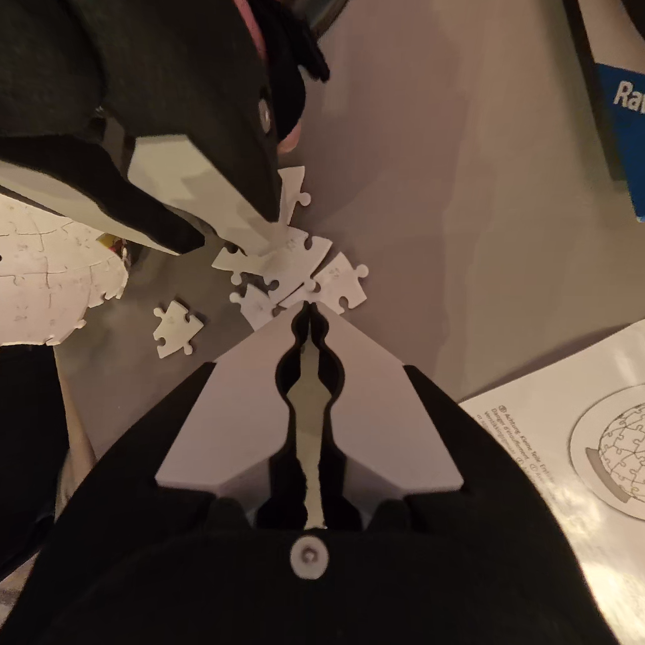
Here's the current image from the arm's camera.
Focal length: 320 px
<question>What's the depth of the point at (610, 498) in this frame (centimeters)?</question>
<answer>12.5 centimeters</answer>
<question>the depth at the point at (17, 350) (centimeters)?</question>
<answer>24.0 centimeters</answer>
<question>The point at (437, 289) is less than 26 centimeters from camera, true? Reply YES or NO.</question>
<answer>YES</answer>
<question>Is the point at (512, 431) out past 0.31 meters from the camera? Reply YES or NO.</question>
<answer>NO</answer>
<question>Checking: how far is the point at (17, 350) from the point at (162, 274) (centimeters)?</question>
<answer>16.1 centimeters</answer>
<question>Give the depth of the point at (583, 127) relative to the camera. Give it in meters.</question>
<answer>0.115 meters</answer>
